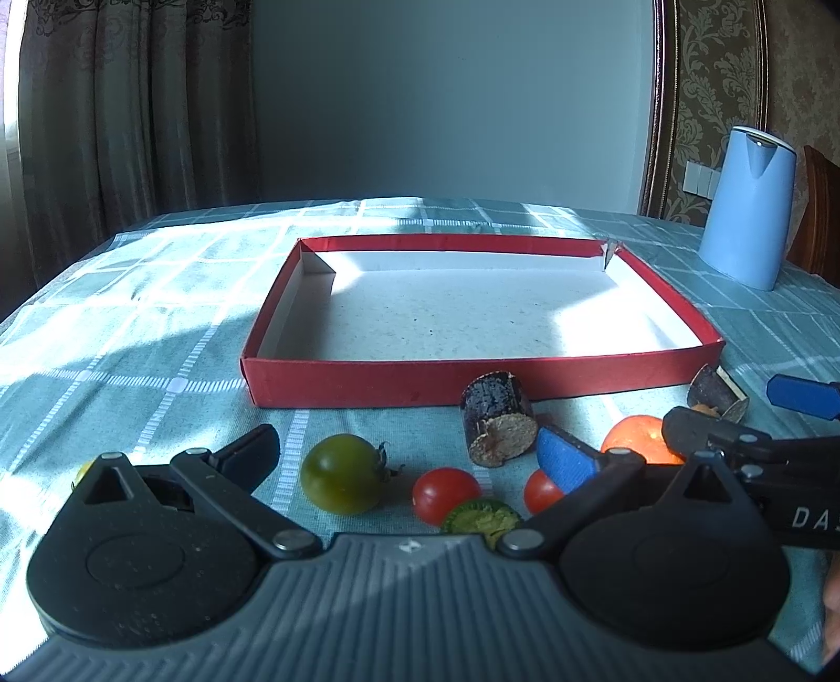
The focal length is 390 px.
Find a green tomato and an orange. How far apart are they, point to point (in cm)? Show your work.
Green tomato: pixel (342, 473), depth ≈ 14.2 cm
Orange: pixel (637, 438), depth ≈ 15.3 cm
Offset in the image plane ≈ 13.0 cm
Depth offset = 15.3 − 14.2 = 1.1 cm
Straight-line distance = √(offset in the image plane² + depth offset²) = √(13.0² + 1.1²) = 13.0 cm
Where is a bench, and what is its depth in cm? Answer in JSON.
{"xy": [131, 336], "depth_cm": 26.0}
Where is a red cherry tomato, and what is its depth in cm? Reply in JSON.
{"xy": [445, 493], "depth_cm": 14.4}
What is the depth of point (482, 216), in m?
0.547
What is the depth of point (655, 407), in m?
0.213
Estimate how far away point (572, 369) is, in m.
0.202
